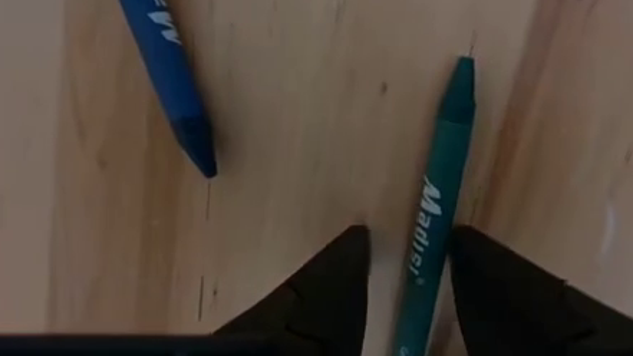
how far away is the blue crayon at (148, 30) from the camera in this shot I'd estimate 8.8 centimeters.
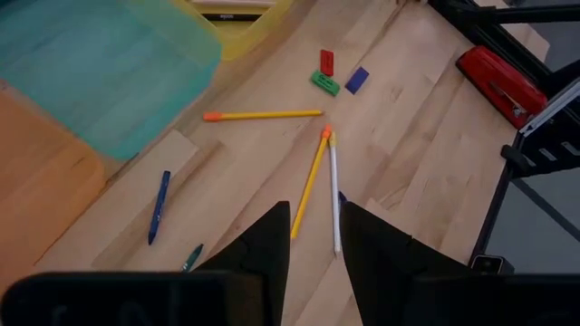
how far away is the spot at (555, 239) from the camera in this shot I'd estimate 171.2 centimeters.
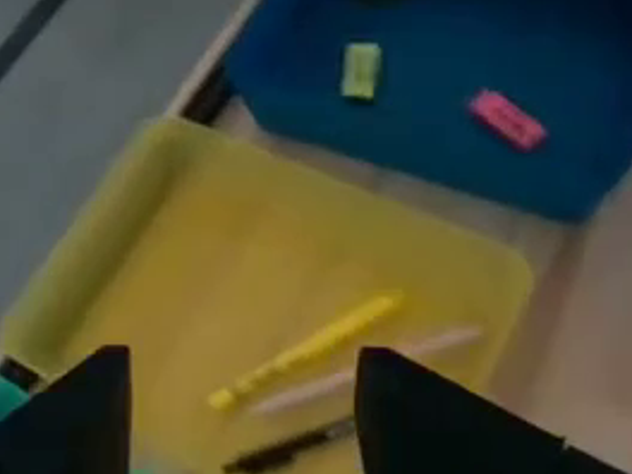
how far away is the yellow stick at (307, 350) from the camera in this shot I'd estimate 47.3 centimeters.
